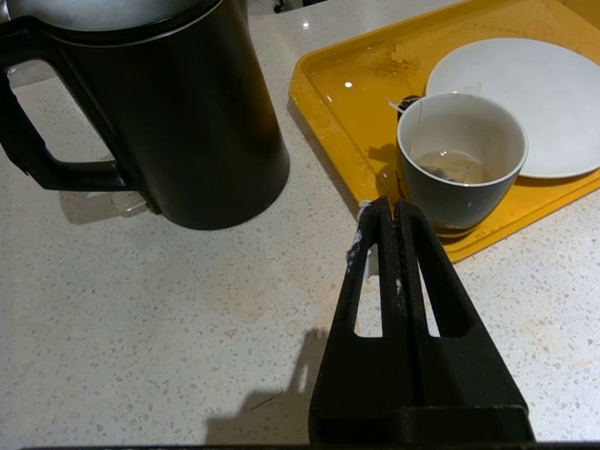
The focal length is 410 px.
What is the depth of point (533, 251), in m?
0.348
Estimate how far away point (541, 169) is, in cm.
37.6
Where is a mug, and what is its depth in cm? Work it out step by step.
Pixel: (455, 124)
Endpoints: (461, 236), (463, 93)
Size in pixels = √((463 - 461)² + (236 - 93)²) = 143 px
Actual size ≈ 11.1 cm
Distance = focal length × actual size / size in pixels = 410 × 11.1 / 143 = 31.8 cm
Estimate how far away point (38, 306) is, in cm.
32.8
